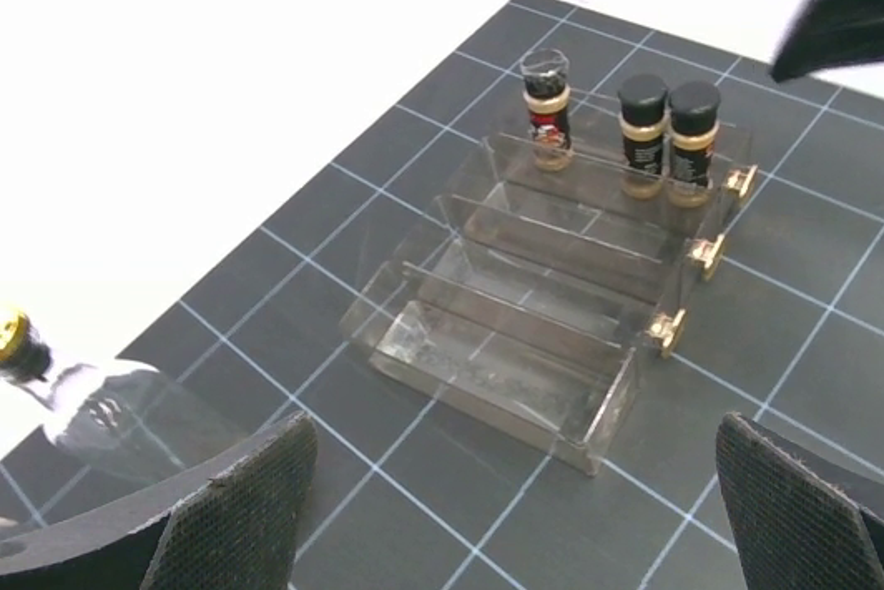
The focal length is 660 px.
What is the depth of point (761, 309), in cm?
52.9
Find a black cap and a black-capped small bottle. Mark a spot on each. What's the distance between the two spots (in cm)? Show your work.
Black cap: pixel (697, 98), depth ≈ 51.1 cm
Black-capped small bottle: pixel (645, 93), depth ≈ 52.3 cm
Gap in the image plane ≈ 3.9 cm
Depth gap = 52.3 − 51.1 = 1.2 cm
Straight-line distance = √(gap in the image plane² + depth gap²) = √(3.9² + 1.2²) = 4.1 cm
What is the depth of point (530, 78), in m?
0.560
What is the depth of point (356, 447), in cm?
52.7
